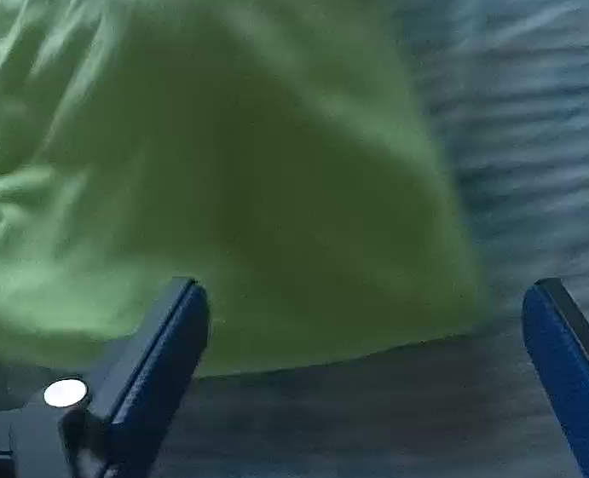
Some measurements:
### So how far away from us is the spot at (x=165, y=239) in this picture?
Its depth is about 13.9 cm.

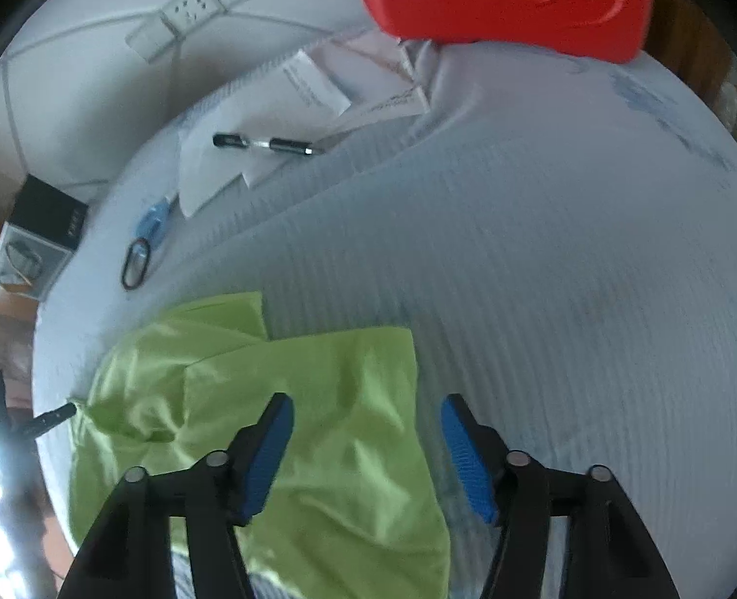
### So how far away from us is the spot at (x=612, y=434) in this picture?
Its depth is about 12.7 cm.

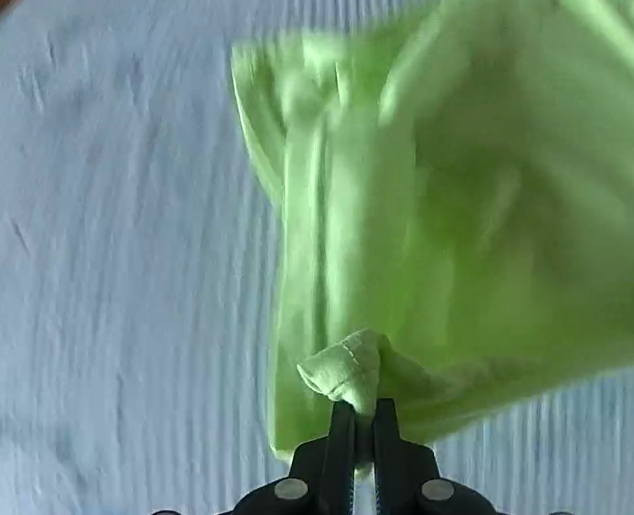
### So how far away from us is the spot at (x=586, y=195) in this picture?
Its depth is about 20.2 cm.

